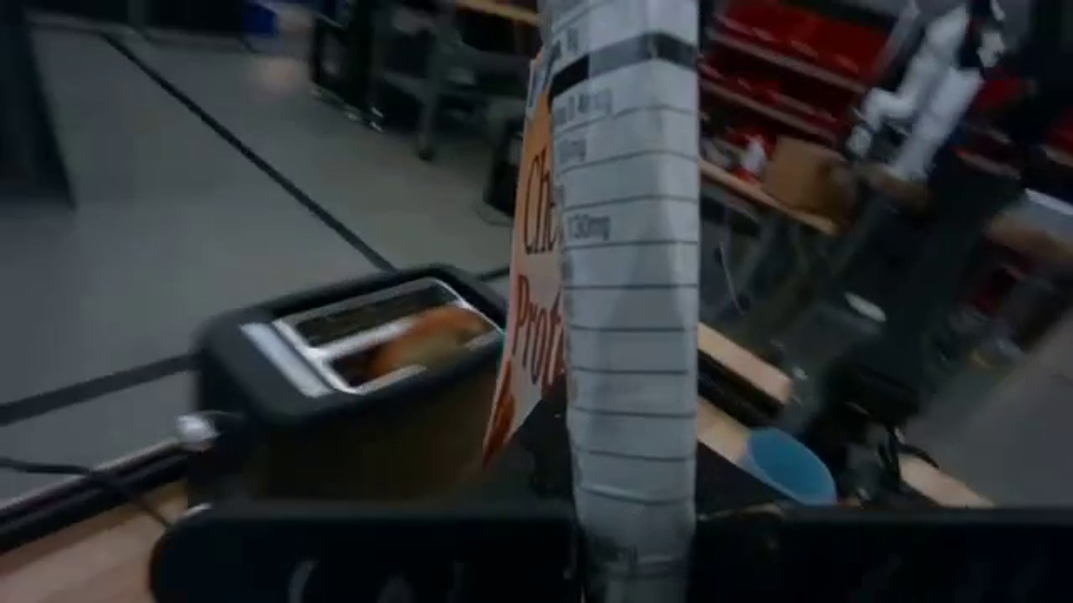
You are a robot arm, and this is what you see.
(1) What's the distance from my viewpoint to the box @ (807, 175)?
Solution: That's 230.8 centimeters.
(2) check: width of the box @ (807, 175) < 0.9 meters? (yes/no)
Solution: yes
